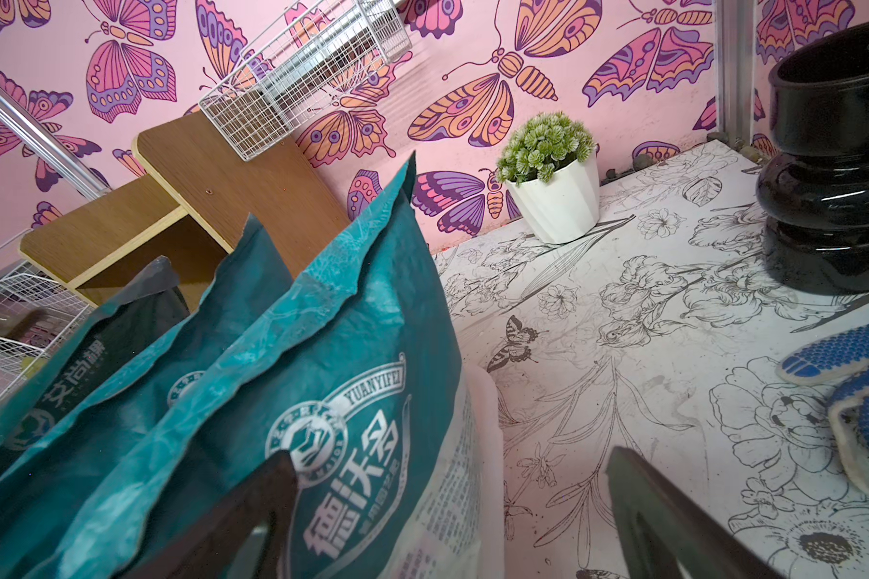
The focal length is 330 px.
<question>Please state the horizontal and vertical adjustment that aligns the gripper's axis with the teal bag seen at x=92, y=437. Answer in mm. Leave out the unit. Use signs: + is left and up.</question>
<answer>[145, -21]</answer>
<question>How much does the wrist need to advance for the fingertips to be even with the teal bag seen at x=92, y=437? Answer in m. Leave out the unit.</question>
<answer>0.027</answer>
